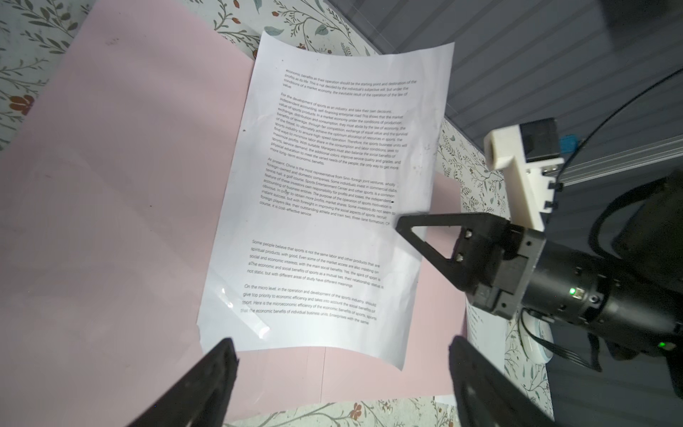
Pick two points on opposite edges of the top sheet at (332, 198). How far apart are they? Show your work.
Physical size ~ 19.2 cm
Edge pixels: (228, 181), (419, 212)
Apparent size = sqrt((419 - 228)**2 + (212 - 181)**2) = 193 px
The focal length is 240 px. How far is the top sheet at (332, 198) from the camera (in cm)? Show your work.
Depth = focal length * physical size / apparent size = 240 * 19.2 / 193 = 23.9 cm
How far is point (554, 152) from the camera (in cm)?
18.7
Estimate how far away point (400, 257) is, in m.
0.252
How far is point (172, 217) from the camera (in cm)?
20.2
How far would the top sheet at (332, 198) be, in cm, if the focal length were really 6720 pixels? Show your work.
Depth = focal length * physical size / apparent size = 6720 * 19.2 / 193 = 668.5 cm
